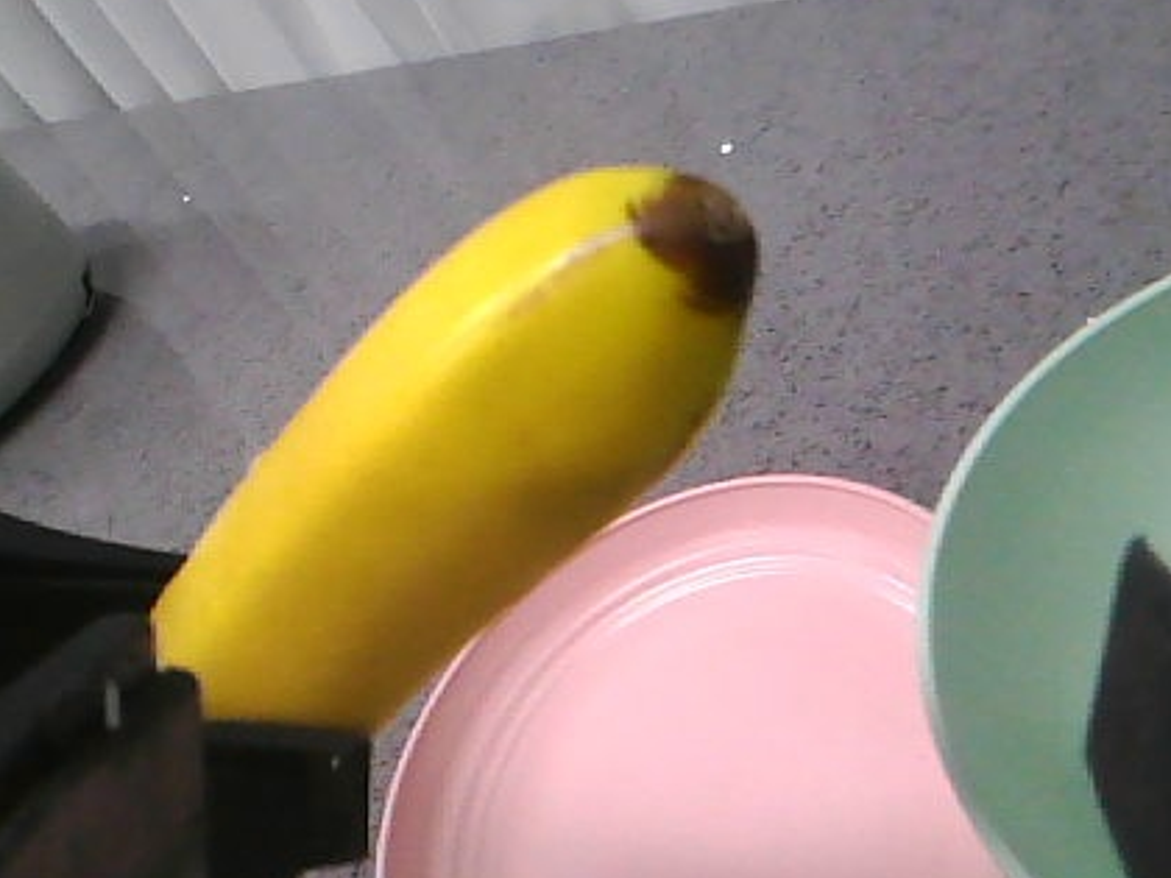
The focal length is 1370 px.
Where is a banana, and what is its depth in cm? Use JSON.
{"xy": [547, 372], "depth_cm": 14.7}
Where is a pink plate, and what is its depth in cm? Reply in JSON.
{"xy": [670, 812], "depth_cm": 39.7}
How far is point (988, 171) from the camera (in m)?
0.566
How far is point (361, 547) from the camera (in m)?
0.158
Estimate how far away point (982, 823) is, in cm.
26.1
